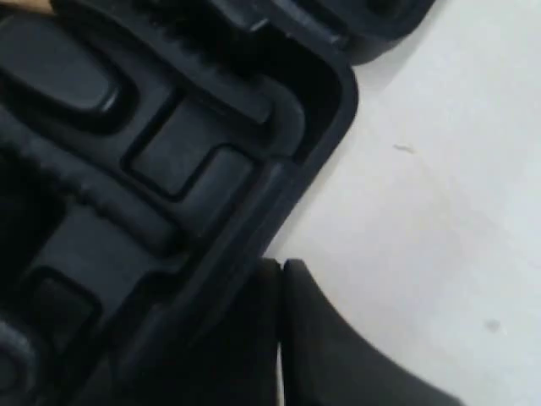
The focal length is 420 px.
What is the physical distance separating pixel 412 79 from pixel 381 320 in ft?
0.25

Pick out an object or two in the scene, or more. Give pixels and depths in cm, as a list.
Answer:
- toolbox (203, 169): 10.0 cm

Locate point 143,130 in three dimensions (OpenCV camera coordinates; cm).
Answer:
(-3.0, -1.3, 10.0)

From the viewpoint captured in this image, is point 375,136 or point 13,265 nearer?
point 13,265

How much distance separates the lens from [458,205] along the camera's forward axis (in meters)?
0.13

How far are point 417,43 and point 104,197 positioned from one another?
0.353 feet

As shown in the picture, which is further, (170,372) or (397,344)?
(397,344)

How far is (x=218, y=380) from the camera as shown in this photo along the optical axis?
0.06 metres

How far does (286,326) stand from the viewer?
91 millimetres

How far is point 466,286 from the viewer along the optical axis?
130 millimetres

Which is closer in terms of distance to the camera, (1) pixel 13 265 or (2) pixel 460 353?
(1) pixel 13 265

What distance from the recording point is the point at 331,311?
0.09 meters

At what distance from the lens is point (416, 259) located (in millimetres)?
129

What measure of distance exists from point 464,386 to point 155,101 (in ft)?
0.40

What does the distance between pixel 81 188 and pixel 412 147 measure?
0.317 ft

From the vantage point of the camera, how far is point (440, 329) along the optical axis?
0.13m

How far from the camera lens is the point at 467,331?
129 millimetres

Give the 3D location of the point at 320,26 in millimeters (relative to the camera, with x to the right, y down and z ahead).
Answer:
(14, -42, 113)
